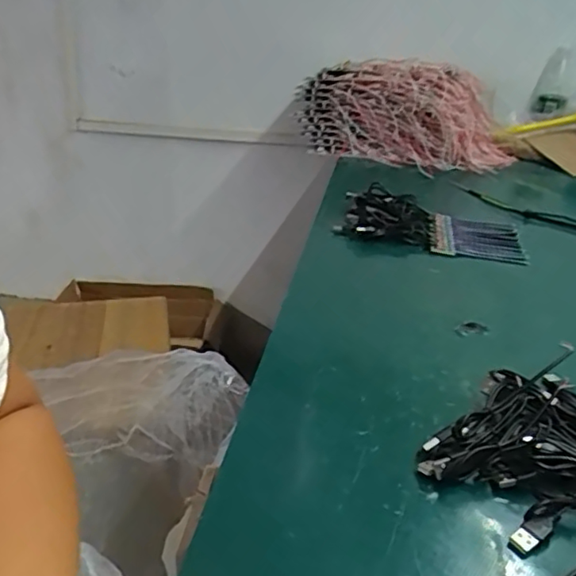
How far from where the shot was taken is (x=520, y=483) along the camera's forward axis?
1.294ft

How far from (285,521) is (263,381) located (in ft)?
0.507

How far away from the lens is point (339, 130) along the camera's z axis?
1176 millimetres

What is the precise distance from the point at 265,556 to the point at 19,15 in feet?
4.873

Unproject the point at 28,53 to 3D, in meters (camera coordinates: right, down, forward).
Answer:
(-0.639, -0.578, 1.443)

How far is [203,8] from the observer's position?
1317 millimetres

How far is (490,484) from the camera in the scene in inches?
15.82

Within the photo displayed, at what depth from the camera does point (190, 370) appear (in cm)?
62.7

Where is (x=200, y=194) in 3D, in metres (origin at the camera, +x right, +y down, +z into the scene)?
(-0.271, -0.288, 1.810)

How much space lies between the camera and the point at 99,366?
602mm

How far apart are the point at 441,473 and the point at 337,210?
1.843ft

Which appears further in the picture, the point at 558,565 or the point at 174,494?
the point at 174,494

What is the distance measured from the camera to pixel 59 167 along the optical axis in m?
1.566

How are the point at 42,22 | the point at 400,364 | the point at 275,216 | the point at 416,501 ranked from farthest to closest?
the point at 275,216
the point at 42,22
the point at 400,364
the point at 416,501

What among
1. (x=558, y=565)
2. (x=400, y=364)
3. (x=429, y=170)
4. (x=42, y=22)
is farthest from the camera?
(x=42, y=22)

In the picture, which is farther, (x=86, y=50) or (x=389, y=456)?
(x=86, y=50)

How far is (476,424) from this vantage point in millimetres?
428

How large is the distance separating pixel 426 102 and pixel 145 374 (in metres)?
0.771

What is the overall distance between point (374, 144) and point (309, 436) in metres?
0.872

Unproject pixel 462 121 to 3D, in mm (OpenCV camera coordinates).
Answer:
(330, -315, 1110)

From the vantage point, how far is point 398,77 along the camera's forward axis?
3.775 ft

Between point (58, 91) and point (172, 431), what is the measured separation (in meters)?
1.157
